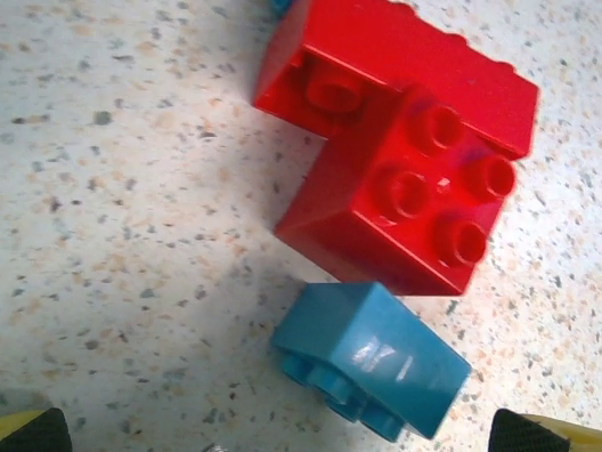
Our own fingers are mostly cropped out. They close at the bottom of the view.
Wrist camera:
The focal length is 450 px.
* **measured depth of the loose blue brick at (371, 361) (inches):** 3.5
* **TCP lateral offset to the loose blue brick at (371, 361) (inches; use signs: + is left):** -0.7
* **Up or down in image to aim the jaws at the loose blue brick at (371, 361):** up
